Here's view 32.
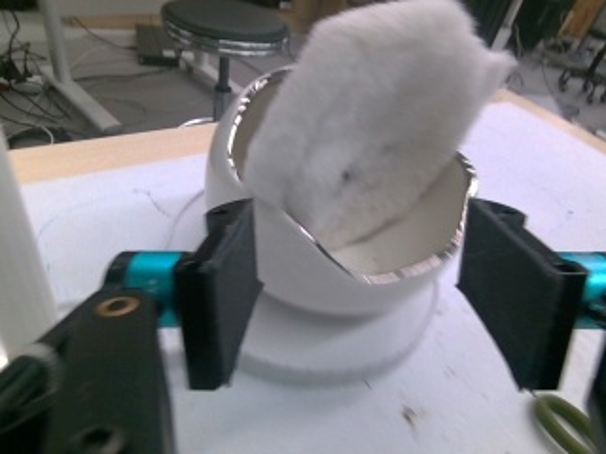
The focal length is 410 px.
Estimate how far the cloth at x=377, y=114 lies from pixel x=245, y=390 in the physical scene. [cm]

approximately 13.9 cm

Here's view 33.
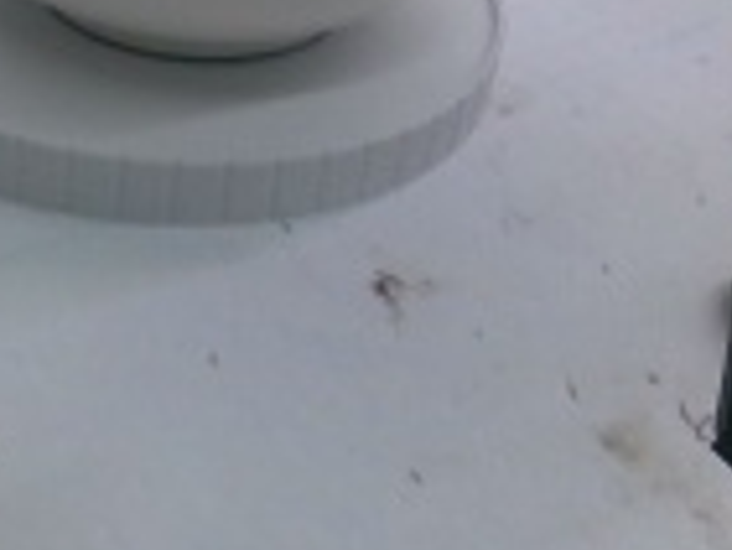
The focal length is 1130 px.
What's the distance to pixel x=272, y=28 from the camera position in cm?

approximately 22.2 cm

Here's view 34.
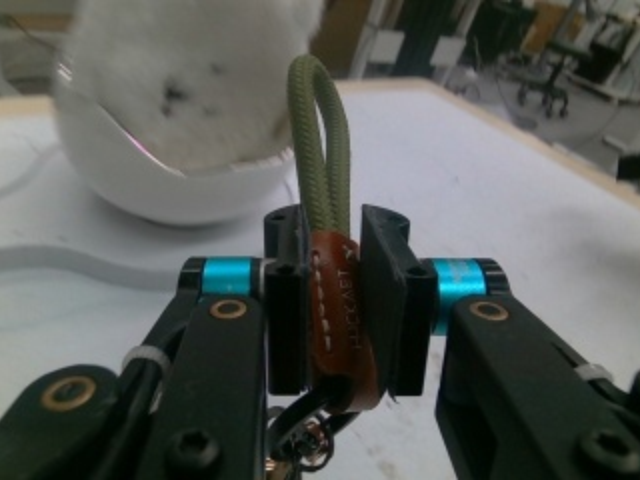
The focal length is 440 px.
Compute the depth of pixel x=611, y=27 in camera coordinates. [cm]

approximately 362.6 cm

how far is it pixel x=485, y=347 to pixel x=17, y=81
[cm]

approximately 206.1 cm

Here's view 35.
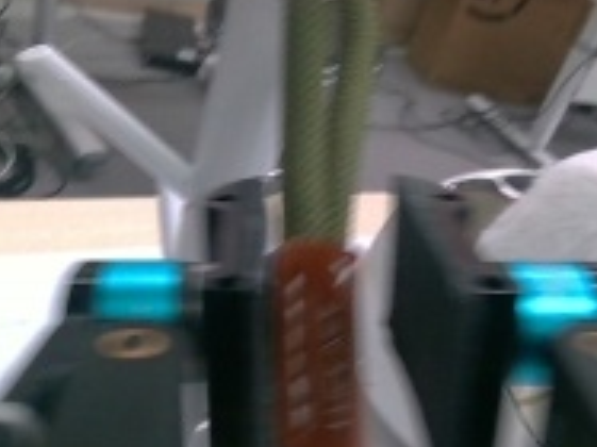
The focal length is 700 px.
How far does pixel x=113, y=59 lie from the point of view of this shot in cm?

approximately 213.9 cm

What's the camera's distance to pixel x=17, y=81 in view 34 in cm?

approximately 161.2 cm

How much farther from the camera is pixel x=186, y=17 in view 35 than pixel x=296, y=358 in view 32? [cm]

222.5 cm

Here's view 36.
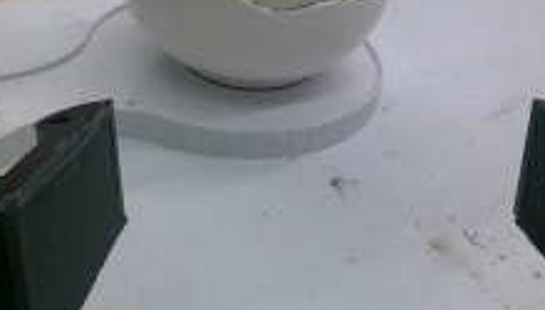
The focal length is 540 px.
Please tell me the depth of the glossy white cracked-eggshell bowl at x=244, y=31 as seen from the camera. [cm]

approximately 22.4 cm

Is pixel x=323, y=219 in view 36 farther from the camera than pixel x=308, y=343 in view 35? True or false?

true

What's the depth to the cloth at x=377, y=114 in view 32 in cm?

approximately 15.7 cm

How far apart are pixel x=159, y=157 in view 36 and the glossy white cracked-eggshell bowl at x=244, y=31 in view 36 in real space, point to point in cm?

approximately 6.8 cm

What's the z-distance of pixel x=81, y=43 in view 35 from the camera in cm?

approximately 217.0 cm

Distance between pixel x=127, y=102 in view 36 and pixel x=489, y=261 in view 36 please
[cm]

approximately 17.2 cm

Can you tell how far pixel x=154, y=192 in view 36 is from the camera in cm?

approximately 22.5 cm

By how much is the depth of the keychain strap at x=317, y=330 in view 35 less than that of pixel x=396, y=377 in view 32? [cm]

12.5 cm

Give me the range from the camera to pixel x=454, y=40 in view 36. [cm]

approximately 38.4 cm

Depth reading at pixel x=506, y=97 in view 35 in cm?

approximately 283.0 cm

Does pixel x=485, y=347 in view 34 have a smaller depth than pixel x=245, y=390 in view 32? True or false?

true

